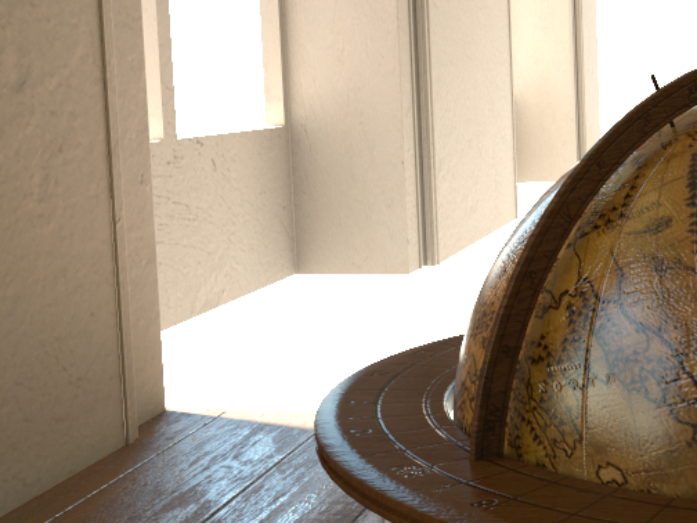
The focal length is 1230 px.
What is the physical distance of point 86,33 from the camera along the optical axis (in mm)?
4773

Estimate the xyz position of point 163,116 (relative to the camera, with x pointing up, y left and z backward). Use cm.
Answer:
(88, 112, -746)

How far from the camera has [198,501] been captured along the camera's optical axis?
435 centimetres

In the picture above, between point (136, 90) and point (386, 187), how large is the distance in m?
4.01

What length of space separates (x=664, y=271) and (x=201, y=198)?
676cm

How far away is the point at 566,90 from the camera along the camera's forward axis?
16375mm

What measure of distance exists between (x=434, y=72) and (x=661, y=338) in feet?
27.6

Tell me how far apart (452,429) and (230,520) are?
273 centimetres

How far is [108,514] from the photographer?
428 cm

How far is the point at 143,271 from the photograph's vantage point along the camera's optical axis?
5.40 meters

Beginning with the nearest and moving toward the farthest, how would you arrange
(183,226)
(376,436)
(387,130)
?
(376,436) → (183,226) → (387,130)

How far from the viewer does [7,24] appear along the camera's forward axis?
430 cm

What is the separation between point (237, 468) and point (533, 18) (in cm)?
1270

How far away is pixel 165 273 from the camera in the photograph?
750cm

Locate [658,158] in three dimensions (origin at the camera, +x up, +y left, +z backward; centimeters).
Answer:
(12, -37, -145)

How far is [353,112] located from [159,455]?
4.69 m

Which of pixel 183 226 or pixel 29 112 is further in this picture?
pixel 183 226

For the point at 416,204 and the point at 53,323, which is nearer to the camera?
the point at 53,323

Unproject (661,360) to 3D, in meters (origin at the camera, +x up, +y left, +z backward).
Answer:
(-0.10, -0.33, -1.29)

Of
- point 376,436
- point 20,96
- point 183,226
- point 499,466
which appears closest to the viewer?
point 499,466

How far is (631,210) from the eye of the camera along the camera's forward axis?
4.60 feet

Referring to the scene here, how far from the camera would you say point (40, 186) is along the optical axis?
4.50 meters

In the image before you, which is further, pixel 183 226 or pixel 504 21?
pixel 504 21
